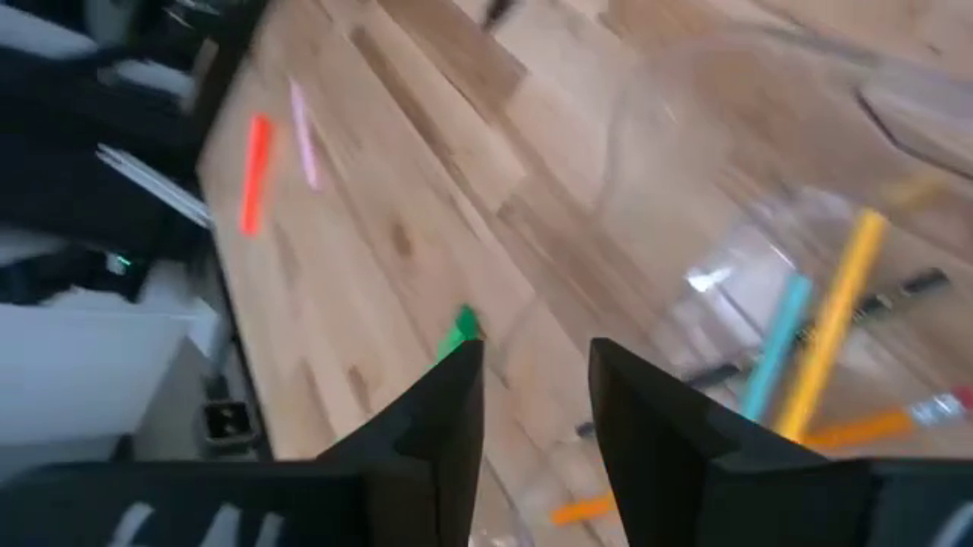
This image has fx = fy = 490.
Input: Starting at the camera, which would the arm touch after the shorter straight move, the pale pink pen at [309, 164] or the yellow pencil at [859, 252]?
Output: The yellow pencil.
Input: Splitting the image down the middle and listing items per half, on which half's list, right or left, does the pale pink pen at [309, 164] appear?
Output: Left.
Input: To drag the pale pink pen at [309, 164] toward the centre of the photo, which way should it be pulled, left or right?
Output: Right.
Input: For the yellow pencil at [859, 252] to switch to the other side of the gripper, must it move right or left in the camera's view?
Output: Left.
